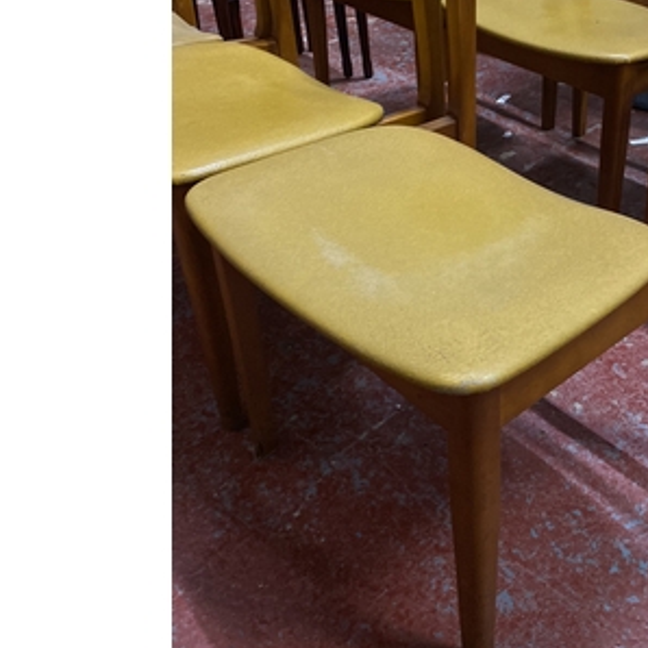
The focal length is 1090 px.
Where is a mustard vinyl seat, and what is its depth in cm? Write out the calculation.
Position in the image: (425, 253)
Opposite edges: (190, 209), (633, 292)
Span in pixels = √((633 − 190)² + (292 − 209)²) = 451 px
Physical span ≈ 45.0 cm
Depth = focal length × physical span ÷ span in pixels = 1090 × 45.0 ÷ 451 = 108.8 cm
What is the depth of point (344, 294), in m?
1.035
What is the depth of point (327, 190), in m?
1.178
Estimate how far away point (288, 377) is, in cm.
148.1
